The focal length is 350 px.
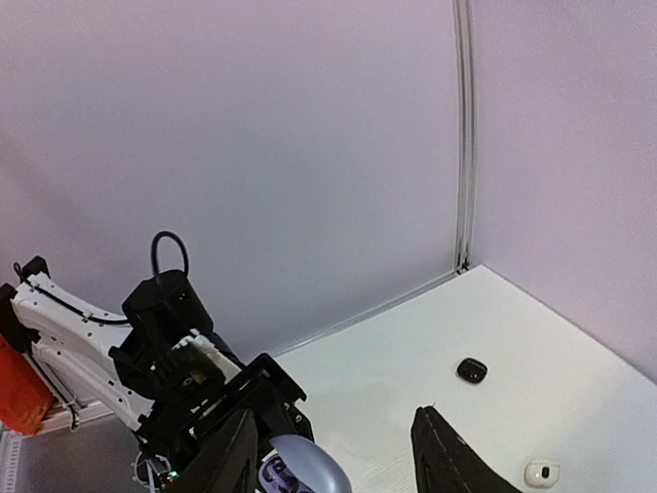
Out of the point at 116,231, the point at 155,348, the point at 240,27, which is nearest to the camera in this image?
the point at 155,348

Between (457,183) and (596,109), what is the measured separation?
0.403 meters

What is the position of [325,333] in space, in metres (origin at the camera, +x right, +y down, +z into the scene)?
(-0.009, 0.201, 0.787)

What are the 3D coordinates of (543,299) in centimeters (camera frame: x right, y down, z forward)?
(48.7, 12.3, 69.3)

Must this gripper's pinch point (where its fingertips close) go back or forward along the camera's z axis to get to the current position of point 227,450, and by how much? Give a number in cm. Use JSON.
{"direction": "back", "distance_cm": 2.4}

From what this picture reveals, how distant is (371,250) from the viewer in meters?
0.768

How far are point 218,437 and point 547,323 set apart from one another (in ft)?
2.504

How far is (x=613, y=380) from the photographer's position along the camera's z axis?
475 millimetres

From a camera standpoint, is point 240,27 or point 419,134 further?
point 419,134

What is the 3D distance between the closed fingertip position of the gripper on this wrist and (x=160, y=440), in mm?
447

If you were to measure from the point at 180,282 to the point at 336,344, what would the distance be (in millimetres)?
468

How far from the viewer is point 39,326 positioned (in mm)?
316

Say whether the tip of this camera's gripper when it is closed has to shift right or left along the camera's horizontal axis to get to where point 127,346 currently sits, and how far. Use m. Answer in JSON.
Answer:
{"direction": "left", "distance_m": 0.218}

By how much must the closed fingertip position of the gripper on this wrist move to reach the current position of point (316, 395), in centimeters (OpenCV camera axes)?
(-2.5, 21.7, 49.8)

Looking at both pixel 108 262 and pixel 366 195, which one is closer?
pixel 108 262

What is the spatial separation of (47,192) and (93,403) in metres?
0.449

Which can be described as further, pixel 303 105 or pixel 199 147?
pixel 303 105

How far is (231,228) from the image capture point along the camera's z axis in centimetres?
60.5

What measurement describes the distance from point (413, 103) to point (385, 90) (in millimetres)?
75

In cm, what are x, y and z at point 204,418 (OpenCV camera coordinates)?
(-9.4, 12.9, 23.0)

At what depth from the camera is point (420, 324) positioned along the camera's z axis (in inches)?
28.18

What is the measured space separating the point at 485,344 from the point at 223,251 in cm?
53.3

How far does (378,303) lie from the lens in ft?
2.769

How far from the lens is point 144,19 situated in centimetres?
39.5

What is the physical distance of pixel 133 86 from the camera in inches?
17.10

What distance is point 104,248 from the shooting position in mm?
511

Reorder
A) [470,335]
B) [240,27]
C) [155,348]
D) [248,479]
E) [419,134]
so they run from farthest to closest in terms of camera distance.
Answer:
[419,134], [470,335], [240,27], [155,348], [248,479]
